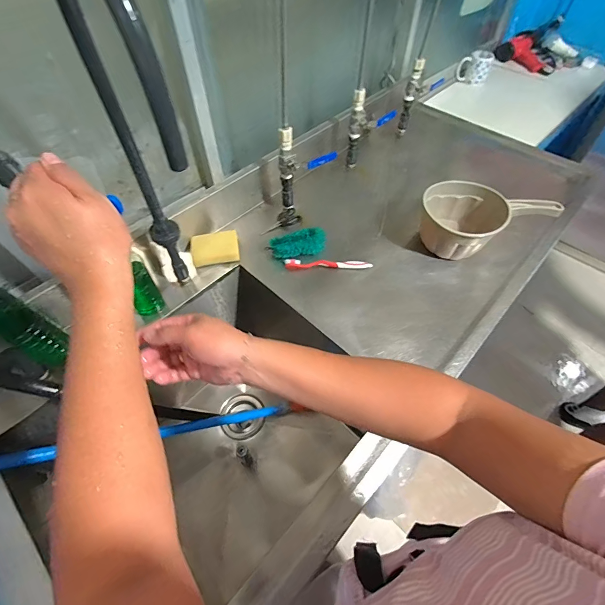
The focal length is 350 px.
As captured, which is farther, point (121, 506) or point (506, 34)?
point (506, 34)

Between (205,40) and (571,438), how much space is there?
2.701 ft

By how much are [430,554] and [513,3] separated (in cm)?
192.4

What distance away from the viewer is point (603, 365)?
62.96 inches

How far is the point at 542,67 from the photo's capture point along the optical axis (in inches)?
53.82

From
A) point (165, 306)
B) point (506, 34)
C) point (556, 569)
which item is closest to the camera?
point (556, 569)

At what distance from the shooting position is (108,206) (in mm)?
284

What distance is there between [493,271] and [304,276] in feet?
1.407

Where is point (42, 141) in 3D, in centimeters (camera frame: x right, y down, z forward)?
(-45.1, -28.0, 60.7)

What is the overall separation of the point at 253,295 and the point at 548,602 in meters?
0.704

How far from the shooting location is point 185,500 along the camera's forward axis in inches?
31.40

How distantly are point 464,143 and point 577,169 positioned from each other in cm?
32.1

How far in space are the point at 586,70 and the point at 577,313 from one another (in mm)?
1045

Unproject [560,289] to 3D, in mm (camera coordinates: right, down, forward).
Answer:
(1270, -68, 1722)

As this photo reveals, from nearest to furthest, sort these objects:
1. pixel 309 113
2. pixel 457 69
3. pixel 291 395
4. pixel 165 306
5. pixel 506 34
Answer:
1. pixel 291 395
2. pixel 165 306
3. pixel 309 113
4. pixel 457 69
5. pixel 506 34

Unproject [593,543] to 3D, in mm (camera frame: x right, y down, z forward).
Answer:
(183, 151, 224)

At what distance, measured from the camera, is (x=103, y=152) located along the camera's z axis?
2.251ft

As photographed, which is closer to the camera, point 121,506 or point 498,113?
point 121,506

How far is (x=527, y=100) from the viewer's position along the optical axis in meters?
1.346

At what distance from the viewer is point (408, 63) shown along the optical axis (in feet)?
3.468

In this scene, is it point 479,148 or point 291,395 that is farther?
point 479,148

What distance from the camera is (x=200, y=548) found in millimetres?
766

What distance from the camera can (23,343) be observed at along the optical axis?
1.892 feet
